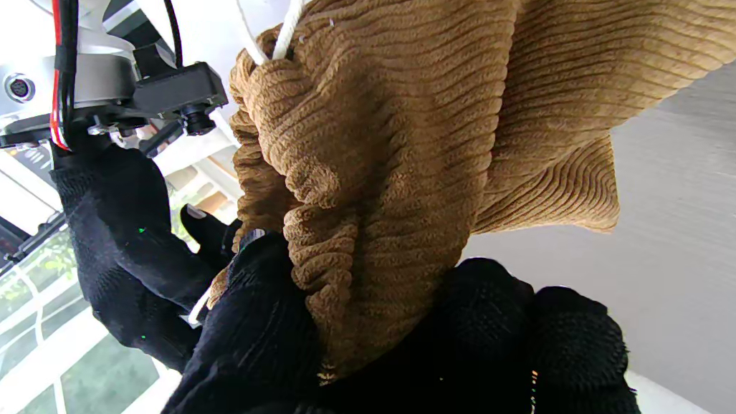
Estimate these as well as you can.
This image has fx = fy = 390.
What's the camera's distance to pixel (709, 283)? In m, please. Roughly 0.279 metres.
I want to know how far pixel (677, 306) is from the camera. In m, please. 0.318 metres, roughly.
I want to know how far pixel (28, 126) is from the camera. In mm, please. Maybe 177 millimetres.
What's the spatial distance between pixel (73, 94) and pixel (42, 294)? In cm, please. It's about 94.4 centimetres.
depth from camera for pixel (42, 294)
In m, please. 0.849 metres or so.
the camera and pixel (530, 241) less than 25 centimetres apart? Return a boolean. false
